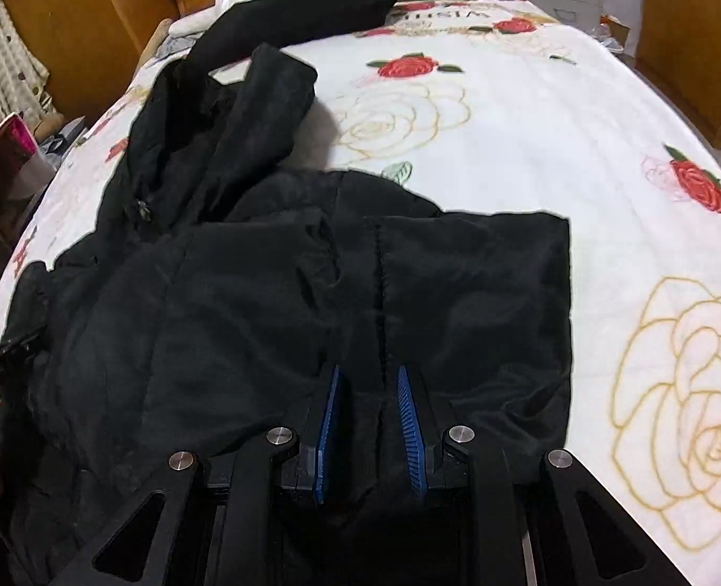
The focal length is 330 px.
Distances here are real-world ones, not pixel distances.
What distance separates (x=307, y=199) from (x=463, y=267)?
0.361 ft

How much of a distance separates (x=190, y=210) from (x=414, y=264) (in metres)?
0.173

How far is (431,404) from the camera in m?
0.092

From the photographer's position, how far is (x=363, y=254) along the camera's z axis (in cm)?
13.7

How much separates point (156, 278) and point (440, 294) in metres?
0.133

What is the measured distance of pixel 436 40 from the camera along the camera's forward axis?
0.429 m

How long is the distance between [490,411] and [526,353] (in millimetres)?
29

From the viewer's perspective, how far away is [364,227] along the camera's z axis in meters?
0.143

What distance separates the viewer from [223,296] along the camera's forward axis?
0.423 ft

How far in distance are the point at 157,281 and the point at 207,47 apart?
2.480 feet

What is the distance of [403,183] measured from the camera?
0.804 ft

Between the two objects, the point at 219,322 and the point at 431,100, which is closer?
the point at 219,322

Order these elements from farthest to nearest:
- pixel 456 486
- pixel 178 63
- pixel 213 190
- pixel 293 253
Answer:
pixel 178 63, pixel 213 190, pixel 293 253, pixel 456 486

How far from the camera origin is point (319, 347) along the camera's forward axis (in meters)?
0.125

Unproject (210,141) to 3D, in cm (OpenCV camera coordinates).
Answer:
(-16.2, -16.2, 29.6)

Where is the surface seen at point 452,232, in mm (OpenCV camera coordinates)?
(41, -27, 138)

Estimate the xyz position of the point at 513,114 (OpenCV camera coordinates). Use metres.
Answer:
(0.159, -0.187, 0.275)

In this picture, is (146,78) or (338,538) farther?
(146,78)

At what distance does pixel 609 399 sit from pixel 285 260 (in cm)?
17.9

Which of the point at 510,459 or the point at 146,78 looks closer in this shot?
the point at 510,459

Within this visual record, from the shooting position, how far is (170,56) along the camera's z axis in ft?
2.941

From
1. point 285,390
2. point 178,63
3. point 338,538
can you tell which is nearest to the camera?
point 338,538

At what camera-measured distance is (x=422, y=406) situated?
0.090m
